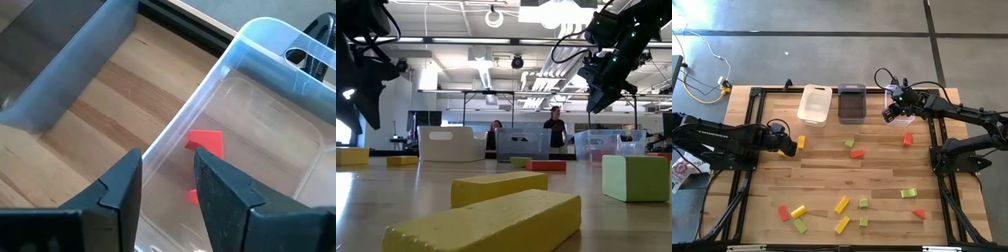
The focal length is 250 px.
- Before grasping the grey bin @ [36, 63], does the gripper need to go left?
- yes
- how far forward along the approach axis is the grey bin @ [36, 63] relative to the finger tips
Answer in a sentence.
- I'd say 17.6cm.
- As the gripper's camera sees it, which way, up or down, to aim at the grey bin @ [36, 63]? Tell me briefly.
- Up in the wrist-cam view.
